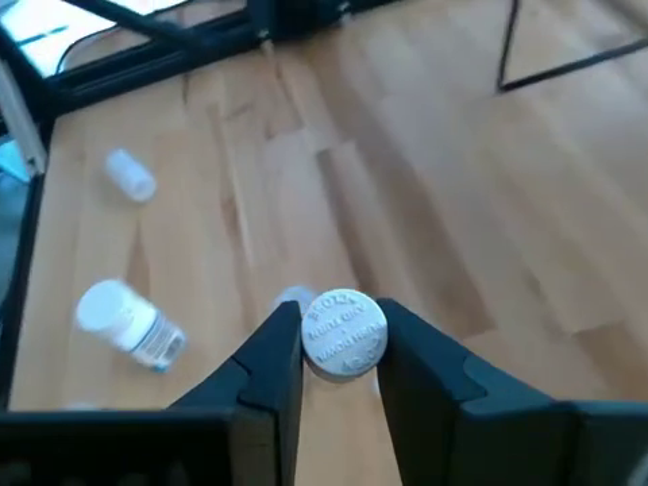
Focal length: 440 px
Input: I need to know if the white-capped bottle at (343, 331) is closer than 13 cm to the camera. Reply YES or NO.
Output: YES
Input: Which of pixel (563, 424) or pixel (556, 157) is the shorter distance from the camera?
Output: Pixel (563, 424)
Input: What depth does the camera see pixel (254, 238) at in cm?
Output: 41.4 cm
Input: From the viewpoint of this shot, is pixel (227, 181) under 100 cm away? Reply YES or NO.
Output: YES
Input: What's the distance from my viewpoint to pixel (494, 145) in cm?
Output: 42.8 cm
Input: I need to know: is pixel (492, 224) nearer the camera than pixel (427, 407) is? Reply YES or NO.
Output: NO
